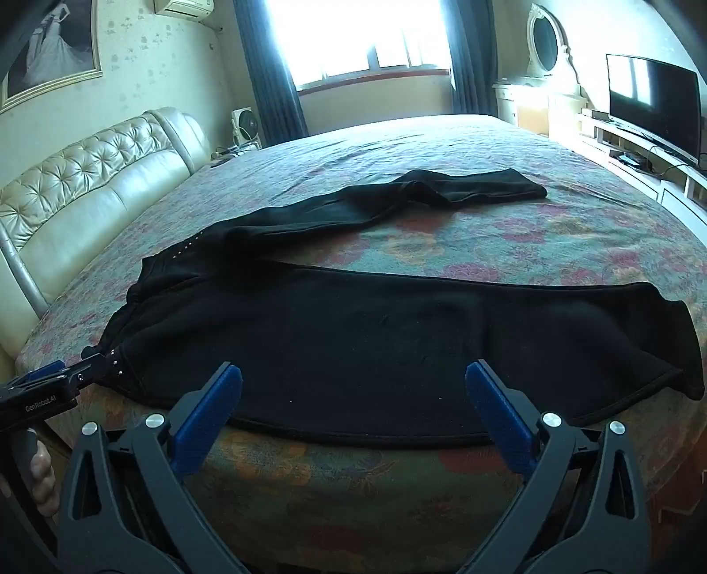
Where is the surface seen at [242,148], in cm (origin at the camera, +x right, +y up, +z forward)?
(-95.5, 118.3, 195.5)

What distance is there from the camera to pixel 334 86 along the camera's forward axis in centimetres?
248.3

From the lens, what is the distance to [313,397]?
0.687 ft

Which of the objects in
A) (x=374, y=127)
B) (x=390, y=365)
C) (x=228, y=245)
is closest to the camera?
(x=390, y=365)

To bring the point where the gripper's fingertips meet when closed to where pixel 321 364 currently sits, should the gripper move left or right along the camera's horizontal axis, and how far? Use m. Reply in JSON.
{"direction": "left", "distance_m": 0.031}

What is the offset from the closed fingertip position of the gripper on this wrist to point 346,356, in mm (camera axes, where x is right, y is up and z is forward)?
(-9, -24, 107)

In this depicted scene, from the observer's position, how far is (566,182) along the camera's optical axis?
424 mm

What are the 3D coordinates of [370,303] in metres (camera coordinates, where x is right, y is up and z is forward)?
(0.016, -0.016, 0.281)

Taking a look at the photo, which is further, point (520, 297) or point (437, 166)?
point (437, 166)

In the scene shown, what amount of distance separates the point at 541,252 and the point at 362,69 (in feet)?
10.674

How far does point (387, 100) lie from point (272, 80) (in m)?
1.312

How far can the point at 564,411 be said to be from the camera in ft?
0.479

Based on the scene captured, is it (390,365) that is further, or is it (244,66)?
(244,66)

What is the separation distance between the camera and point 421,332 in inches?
9.43

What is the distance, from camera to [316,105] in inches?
102.52

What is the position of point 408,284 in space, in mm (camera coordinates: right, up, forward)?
(58, 3, 291)

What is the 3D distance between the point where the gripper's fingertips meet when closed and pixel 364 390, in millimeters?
90

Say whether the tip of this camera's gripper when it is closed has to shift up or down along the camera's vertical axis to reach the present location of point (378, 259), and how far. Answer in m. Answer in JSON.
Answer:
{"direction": "up", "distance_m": 0.073}

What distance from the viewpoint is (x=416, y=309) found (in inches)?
10.29

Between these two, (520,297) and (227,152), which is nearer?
(520,297)

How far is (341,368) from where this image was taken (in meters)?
0.228

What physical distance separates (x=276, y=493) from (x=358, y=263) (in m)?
0.276

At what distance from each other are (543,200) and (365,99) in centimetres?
295.3

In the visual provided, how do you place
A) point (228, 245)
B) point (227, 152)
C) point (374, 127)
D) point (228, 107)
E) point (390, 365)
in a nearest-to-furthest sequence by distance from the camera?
1. point (390, 365)
2. point (228, 245)
3. point (374, 127)
4. point (227, 152)
5. point (228, 107)

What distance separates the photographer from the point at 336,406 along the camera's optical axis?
20.0 centimetres

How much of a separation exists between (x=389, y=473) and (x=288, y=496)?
0.247 ft

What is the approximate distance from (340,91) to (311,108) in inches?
15.46
